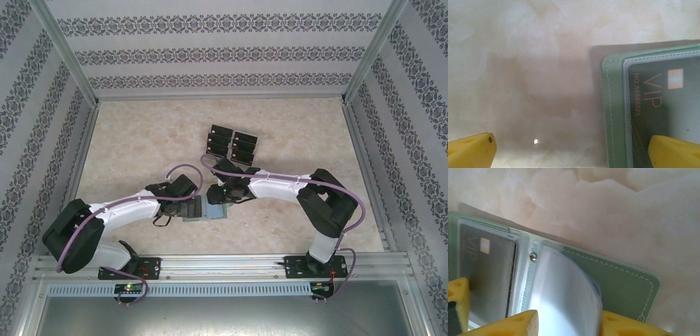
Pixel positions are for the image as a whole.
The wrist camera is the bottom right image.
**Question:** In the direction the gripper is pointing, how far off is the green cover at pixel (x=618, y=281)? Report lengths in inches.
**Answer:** Something like 0.7in.

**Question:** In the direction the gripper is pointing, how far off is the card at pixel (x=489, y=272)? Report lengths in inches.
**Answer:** Something like 1.8in.

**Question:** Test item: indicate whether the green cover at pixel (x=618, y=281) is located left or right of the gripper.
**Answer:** The answer is right.

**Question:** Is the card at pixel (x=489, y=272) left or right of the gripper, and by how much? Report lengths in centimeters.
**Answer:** 5.8cm left, more or less.

